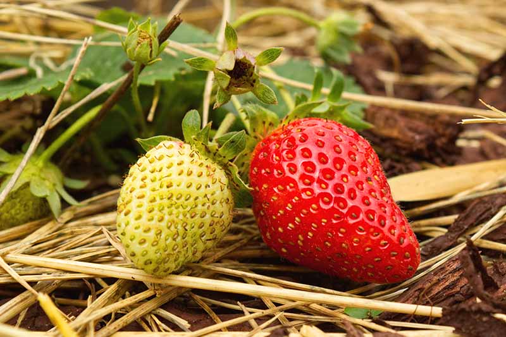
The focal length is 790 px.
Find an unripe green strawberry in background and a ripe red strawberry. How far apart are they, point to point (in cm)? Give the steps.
Unripe green strawberry in background: pixel (177, 199), depth: about 15.2 cm
Ripe red strawberry: pixel (329, 203), depth: about 15.6 cm
Difference in the image plane: about 3.0 cm
Depth difference = 15.6 - 15.2 = 0.4 cm
Total distance = sqrt(difference in the image plane^2 + depth difference^2) = sqrt(3.0^2 + 0.4^2) = 3.0 cm
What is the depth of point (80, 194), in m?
0.206
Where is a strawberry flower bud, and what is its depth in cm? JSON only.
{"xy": [238, 71], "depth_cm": 16.4}
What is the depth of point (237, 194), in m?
0.166
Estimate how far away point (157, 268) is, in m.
0.152
